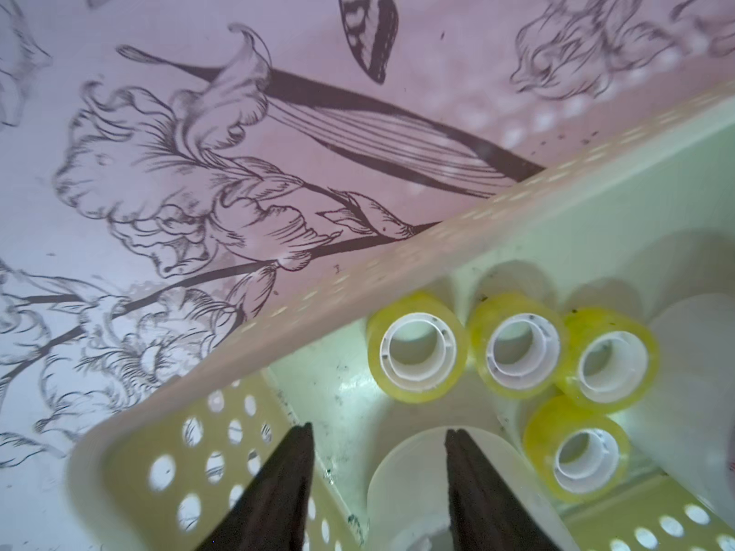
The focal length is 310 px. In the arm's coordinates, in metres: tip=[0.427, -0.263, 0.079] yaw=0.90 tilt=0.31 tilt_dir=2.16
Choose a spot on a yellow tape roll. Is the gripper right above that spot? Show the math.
Yellow tape roll: pixel (417, 381)
Going straight down, the gripper lands at: (370, 368)
Gap right in the image ≈ 0.022 m
Gap up in the image ≈ -0.009 m
Image right, in the arm's axes = (cos(yaw), sin(yaw)) = (cos(0.90), sin(0.90)) = (0.622, 0.783)
Image up, in the arm's axes = (-sin(yaw), cos(yaw)) = (-0.783, 0.622)
Move = gap right · image right + gap up · image up = 0.022 · (0.622, 0.783) + (-0.009) · (-0.783, 0.622) = (0.021, 0.012) m
Target = tip + move = (0.427, -0.263) + (0.021, 0.012) = (0.448, -0.251) m
Length of the move = √(0.021² + 0.012²) = 0.024 m
Lined up (within 0.02 m)? 0.024 ≥ 0.02, so no
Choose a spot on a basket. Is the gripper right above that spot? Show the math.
Basket: pixel (696, 201)
Going straight down, the gripper lands at: (370, 368)
Gap right in the image ≈ 0.165 m
Gap up in the image ≈ 0.070 m
Image right, in the arm's axes = (cos(yaw), sin(yaw)) = (cos(0.90), sin(0.90)) = (0.622, 0.783)
Image up, in the arm's axes = (-sin(yaw), cos(yaw)) = (-0.783, 0.622)
Move = gap right · image right + gap up · image up = 0.165 · (0.622, 0.783) + 0.070 · (-0.783, 0.622) = (0.048, 0.173) m
Target = tip + move = (0.427, -0.263) + (0.048, 0.173) = (0.475, -0.090) m
Length of the move = √(0.048² + 0.173²) = 0.180 m
Lined up (within 0.02 m)? 0.180 ≥ 0.02, so no
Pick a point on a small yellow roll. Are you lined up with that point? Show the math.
Small yellow roll: pixel (519, 379)
Going straight down, the gripper lands at: (370, 368)
Gap right in the image ≈ 0.074 m
Gap up in the image ≈ -0.011 m
Image right, in the arm's axes = (cos(yaw), sin(yaw)) = (cos(0.90), sin(0.90)) = (0.622, 0.783)
Image up, in the arm's axes = (-sin(yaw), cos(yaw)) = (-0.783, 0.622)
Move = gap right · image right + gap up · image up = 0.074 · (0.622, 0.783) + (-0.011) · (-0.783, 0.622) = (0.055, 0.051) m
Target = tip + move = (0.427, -0.263) + (0.055, 0.051) = (0.482, -0.212) m
Length of the move = √(0.055² + 0.051²) = 0.075 m
Lined up (within 0.02 m)? 0.075 ≥ 0.02, so no
